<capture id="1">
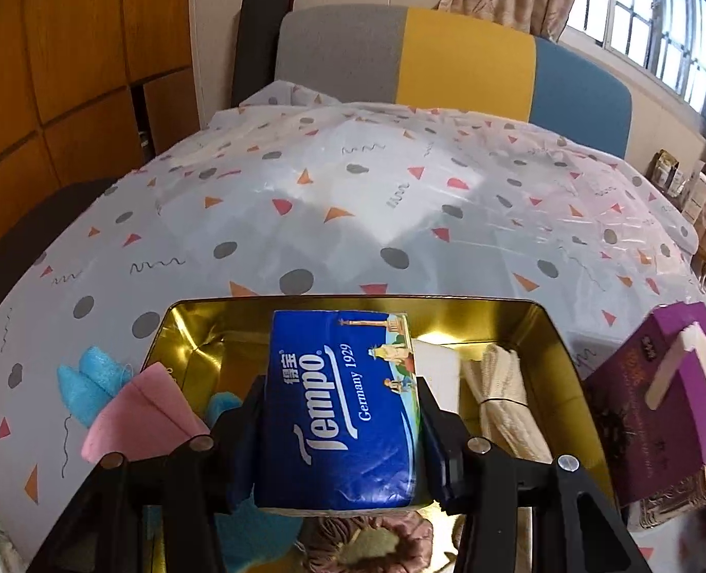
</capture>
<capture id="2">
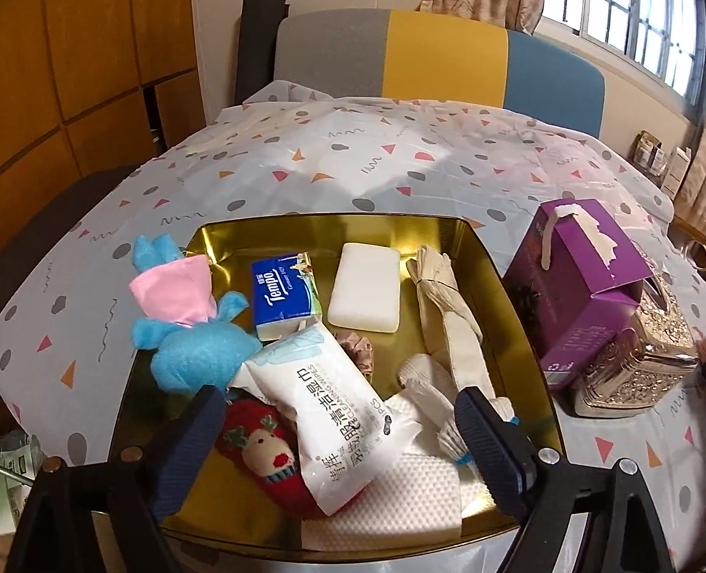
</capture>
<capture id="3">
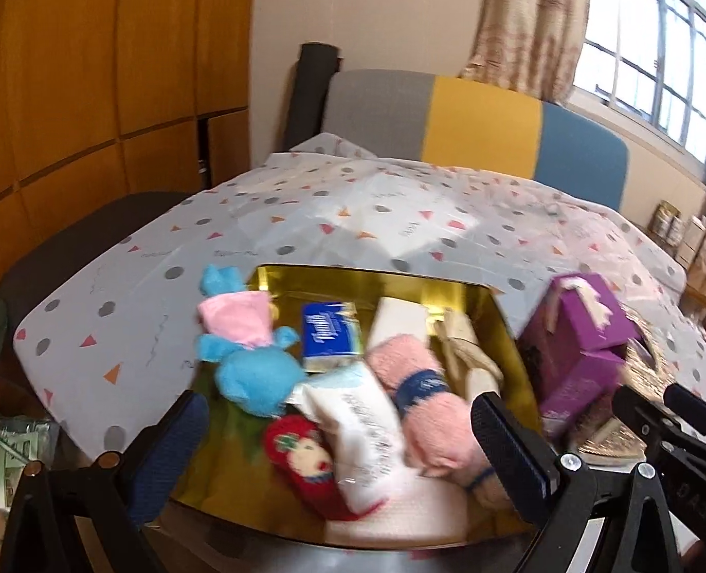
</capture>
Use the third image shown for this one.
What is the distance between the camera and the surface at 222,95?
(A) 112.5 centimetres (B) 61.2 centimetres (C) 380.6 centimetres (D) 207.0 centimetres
A
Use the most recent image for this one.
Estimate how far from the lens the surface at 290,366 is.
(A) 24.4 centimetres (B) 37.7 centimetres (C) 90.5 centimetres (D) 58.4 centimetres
A
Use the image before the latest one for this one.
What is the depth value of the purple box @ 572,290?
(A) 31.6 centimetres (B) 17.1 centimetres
B
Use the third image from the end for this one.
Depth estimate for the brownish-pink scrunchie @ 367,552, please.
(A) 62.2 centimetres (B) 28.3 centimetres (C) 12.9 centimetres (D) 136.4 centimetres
C
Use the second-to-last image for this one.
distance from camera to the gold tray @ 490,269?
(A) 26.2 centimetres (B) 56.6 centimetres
A
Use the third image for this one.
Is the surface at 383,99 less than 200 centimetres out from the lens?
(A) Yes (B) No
A
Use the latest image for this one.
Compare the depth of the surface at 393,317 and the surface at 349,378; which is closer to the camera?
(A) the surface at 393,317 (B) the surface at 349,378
B
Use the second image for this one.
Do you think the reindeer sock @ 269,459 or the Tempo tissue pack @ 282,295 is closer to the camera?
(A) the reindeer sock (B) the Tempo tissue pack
A
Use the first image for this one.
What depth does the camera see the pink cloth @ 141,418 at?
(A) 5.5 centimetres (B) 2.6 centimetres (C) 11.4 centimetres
C
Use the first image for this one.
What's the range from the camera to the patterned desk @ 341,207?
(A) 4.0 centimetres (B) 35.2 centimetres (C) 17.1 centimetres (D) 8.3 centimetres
B
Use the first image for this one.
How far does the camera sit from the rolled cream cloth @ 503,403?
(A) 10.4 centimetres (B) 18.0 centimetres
B
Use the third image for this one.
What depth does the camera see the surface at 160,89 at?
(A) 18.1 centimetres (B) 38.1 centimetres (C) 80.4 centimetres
C
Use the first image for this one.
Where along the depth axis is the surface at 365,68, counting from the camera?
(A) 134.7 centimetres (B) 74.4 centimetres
B
